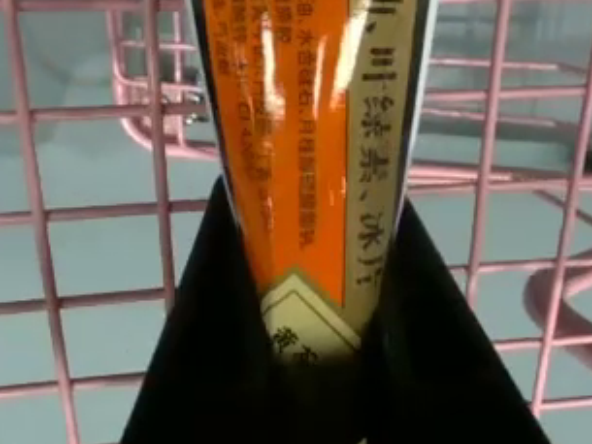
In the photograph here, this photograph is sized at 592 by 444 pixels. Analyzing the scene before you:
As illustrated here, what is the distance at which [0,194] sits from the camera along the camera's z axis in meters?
0.71

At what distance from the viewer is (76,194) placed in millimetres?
694

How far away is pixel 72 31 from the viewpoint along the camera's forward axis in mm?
628

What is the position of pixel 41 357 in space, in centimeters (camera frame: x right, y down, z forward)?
(-31.8, 17.0, 78.2)

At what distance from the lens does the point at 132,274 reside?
73.3 cm

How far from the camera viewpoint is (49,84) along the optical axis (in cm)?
65.0

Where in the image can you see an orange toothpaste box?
(299,88)

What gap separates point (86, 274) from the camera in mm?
725

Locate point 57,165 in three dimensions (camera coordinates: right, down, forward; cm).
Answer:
(-26.2, -6.1, 68.4)

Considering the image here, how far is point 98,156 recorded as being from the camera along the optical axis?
680mm

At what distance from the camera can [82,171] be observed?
0.69 meters
